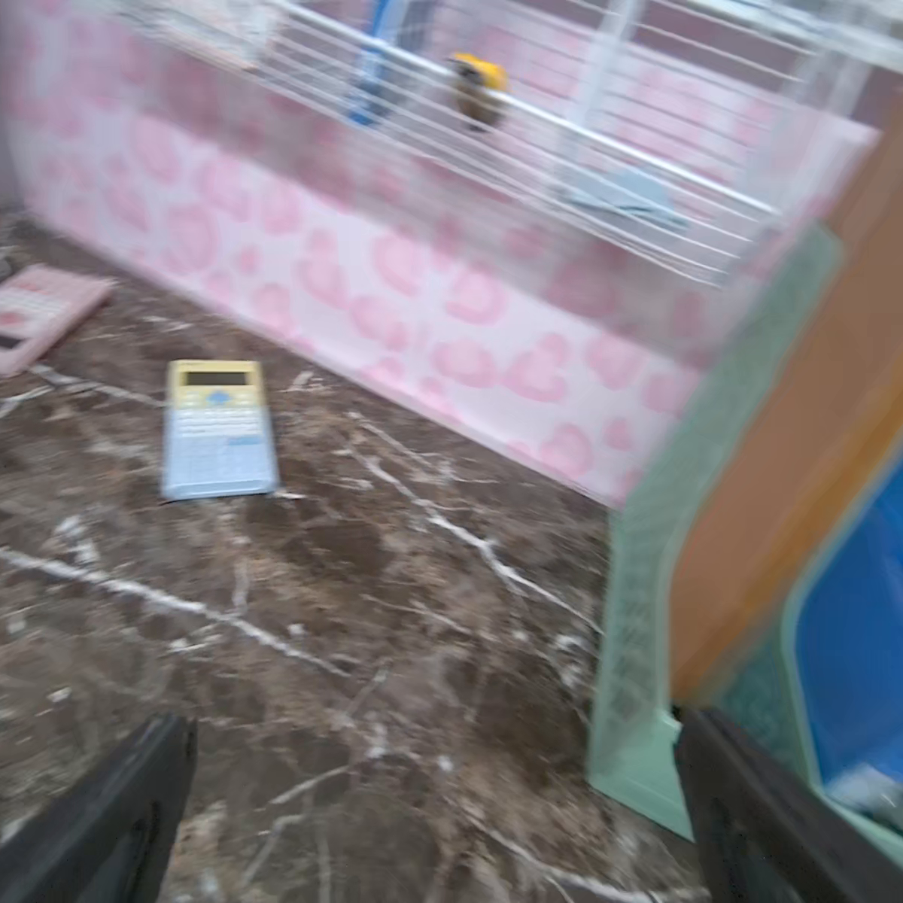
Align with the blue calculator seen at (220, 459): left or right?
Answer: left
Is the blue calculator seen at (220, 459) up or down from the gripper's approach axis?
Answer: down
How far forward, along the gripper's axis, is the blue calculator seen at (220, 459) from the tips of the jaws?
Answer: 30.6 cm
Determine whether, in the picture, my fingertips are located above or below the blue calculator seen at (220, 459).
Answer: below
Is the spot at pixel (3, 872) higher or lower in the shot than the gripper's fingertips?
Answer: lower
